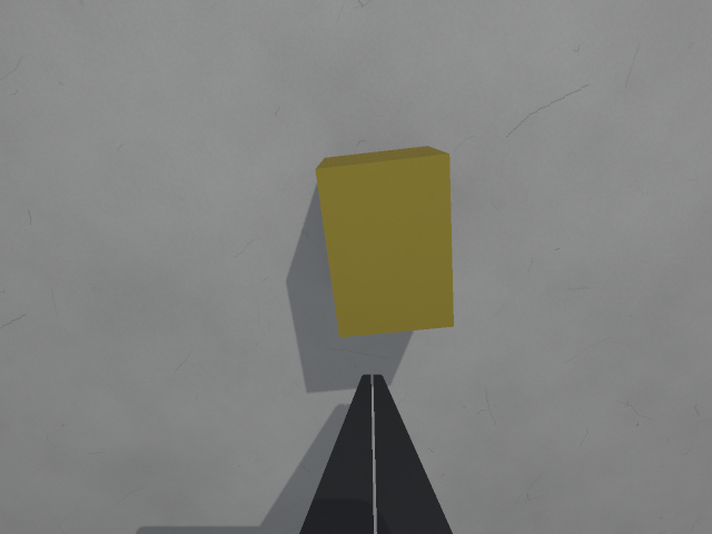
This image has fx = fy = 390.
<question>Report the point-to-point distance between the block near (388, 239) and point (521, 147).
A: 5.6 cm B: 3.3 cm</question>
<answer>A: 5.6 cm</answer>
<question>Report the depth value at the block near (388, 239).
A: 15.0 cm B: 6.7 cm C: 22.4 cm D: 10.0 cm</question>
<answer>D: 10.0 cm</answer>
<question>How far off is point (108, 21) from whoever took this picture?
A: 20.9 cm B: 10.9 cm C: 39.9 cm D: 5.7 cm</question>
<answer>B: 10.9 cm</answer>
